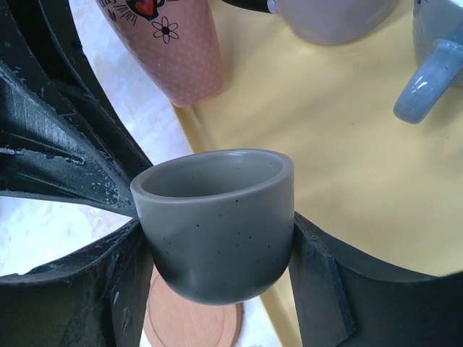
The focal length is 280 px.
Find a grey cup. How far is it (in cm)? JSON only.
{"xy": [215, 210], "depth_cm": 8.6}
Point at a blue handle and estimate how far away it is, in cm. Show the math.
Pixel: (435, 75)
Endpoints: (416, 72), (443, 92)
Size in the image = sqrt((443 - 416)^2 + (92 - 72)^2) = 34 px
Physical size: about 1.3 cm
Depth = focal length * physical size / size in the image = 280 * 1.3 / 34 = 10.7 cm
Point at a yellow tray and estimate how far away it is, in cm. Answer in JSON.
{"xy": [380, 178], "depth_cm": 17.9}
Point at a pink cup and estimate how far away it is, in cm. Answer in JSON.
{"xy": [169, 35], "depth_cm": 17.2}
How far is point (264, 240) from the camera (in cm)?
9.5
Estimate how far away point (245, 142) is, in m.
0.22
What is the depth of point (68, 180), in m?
0.13
